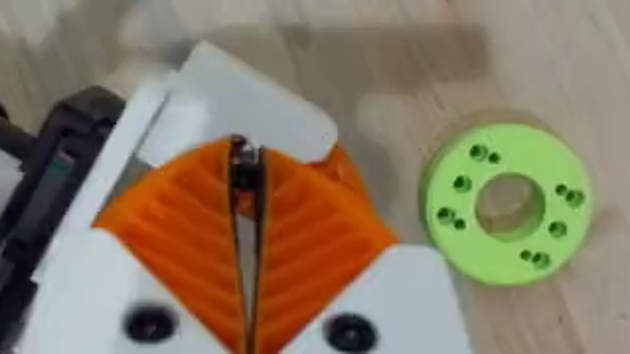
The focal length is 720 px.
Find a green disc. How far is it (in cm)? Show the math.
Position in the image: (510, 256)
Edge pixels: (423, 203), (591, 203)
Size in the image = 591 - 423 = 168 px
Real size ≈ 9.1 cm
Distance = focal length * real size / size in the image = 720 * 9.1 / 168 = 39.0 cm
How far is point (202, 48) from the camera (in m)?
0.22
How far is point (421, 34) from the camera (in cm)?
40.0
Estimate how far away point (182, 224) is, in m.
0.15
